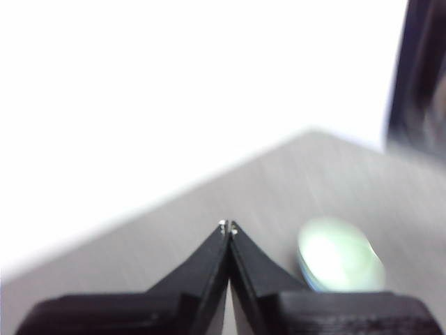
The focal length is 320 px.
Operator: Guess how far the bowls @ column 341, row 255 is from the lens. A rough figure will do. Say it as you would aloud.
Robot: twenty-eight inches
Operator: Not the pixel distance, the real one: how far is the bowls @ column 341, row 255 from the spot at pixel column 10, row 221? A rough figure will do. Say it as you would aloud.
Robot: twenty-nine inches
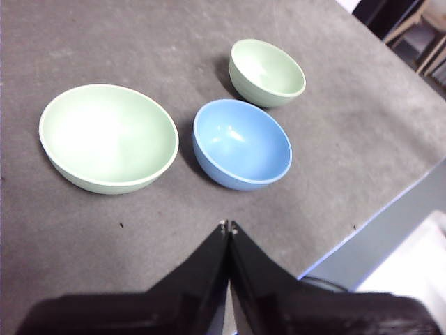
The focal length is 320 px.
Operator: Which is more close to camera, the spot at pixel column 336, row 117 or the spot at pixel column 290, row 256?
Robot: the spot at pixel column 290, row 256
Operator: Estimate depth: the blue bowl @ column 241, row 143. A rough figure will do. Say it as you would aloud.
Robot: eighteen inches
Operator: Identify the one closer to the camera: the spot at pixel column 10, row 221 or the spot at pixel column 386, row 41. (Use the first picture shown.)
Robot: the spot at pixel column 10, row 221
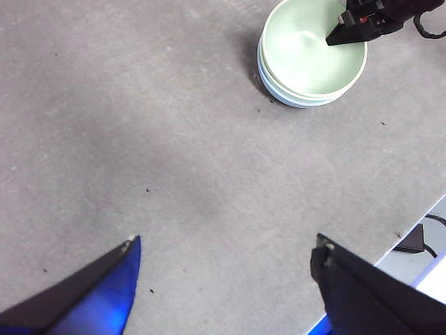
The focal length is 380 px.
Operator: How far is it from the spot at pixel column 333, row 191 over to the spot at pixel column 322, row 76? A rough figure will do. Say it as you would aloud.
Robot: six inches
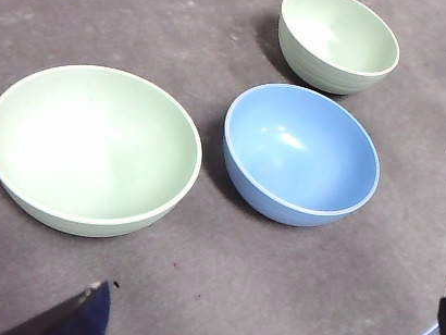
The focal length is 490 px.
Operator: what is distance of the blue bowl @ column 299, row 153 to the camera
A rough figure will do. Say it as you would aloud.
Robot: eighteen inches
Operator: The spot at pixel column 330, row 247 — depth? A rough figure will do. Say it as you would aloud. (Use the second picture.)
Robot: seventeen inches
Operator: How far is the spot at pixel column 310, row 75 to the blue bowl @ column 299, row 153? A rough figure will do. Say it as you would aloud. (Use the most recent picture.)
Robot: four inches
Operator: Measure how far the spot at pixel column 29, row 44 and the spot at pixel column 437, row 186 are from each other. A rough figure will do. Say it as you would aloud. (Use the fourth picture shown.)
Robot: sixteen inches
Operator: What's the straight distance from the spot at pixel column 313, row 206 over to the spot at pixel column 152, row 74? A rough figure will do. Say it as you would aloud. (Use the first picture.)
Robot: twenty-one inches
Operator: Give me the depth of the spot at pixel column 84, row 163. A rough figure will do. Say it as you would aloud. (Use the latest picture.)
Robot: sixteen inches
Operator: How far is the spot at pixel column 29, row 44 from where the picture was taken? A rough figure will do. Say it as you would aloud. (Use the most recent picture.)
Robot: eighteen inches
